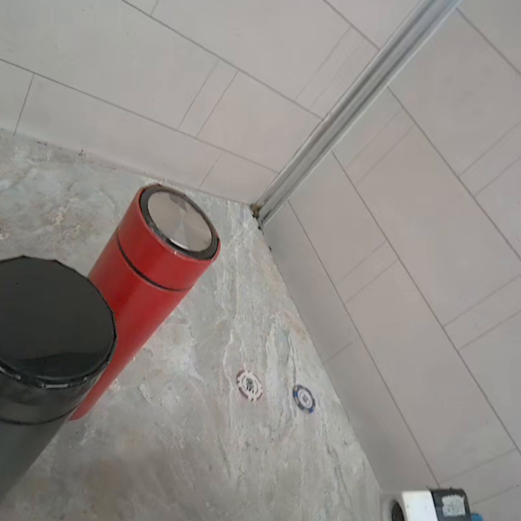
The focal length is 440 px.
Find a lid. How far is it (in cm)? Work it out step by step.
Location: (42, 322)
Edge pixels: (37, 258), (46, 386)
Size in pixels = √((46 - 37)² + (386 - 258)²) = 128 px
True size ≈ 5.7 cm
Depth = focal length · true size / size in pixels = 440 · 5.7 / 128 = 19.6 cm
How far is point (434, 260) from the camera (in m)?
0.641
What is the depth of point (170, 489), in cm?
41.9
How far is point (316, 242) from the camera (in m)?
0.796
